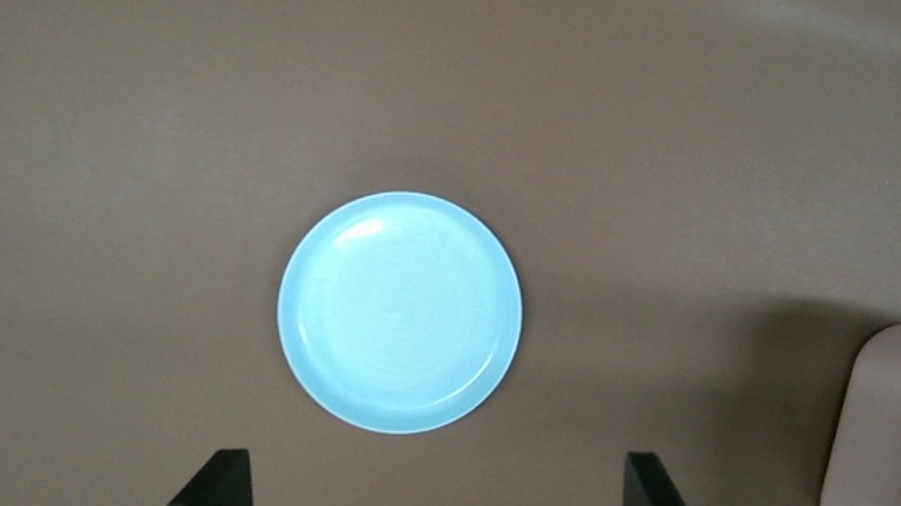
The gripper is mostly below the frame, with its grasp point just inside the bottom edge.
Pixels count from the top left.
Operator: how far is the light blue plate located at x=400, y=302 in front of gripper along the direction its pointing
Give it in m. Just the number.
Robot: 0.335
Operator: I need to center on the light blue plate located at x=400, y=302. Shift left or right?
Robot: left
